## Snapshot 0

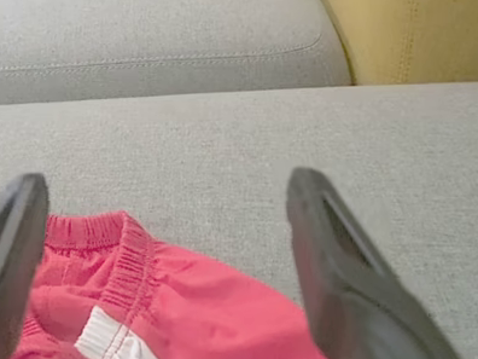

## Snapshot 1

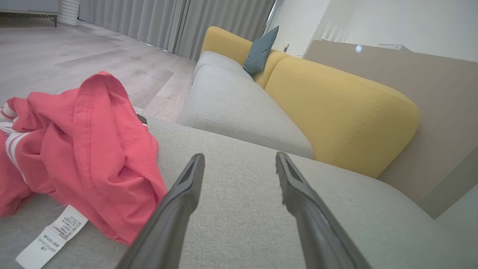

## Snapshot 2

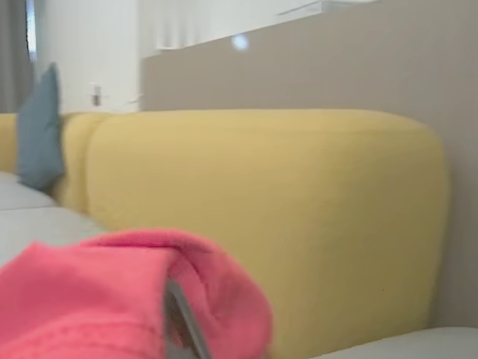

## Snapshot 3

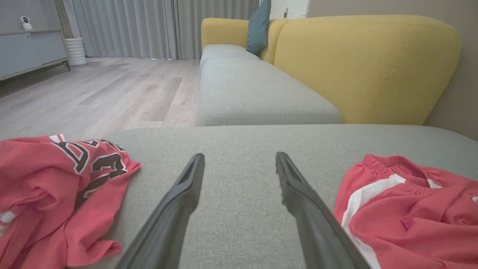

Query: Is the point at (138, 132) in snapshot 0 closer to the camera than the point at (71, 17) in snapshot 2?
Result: Yes
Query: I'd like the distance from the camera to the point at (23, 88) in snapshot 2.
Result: 3.484 m
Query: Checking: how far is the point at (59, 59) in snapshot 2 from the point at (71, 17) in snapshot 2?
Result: 0.369 m
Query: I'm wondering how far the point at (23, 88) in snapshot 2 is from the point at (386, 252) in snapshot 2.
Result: 3.412 m
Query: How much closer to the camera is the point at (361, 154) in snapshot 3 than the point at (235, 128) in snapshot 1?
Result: 0.304 m
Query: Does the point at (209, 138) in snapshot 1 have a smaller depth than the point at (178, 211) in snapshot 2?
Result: Yes
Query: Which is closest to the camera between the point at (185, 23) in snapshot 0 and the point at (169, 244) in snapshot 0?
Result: The point at (169, 244) in snapshot 0
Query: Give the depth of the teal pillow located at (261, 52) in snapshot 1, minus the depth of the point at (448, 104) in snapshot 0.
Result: 1.356 m
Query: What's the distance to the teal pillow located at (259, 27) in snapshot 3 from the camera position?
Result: 1.689 m
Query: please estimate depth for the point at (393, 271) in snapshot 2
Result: 0.801 m
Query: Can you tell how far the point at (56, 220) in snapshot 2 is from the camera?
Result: 1.352 m
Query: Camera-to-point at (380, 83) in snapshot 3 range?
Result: 0.608 m
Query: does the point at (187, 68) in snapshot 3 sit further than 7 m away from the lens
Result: No
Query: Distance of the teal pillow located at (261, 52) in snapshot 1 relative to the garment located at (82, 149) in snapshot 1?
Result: 1.909 m
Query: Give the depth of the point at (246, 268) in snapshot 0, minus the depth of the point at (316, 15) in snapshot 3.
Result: -1.168 m
